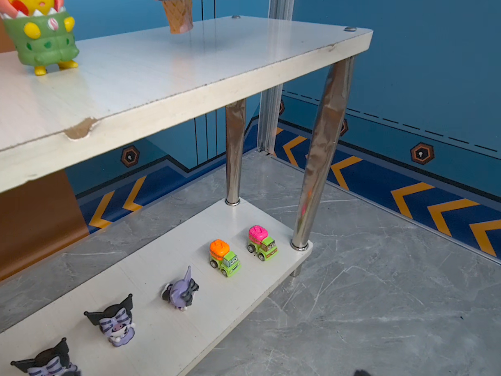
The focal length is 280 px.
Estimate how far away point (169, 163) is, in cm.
69.4
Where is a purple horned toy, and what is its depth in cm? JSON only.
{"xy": [114, 319], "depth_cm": 31.3}
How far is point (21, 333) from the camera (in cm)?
36.0
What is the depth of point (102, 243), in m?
0.57
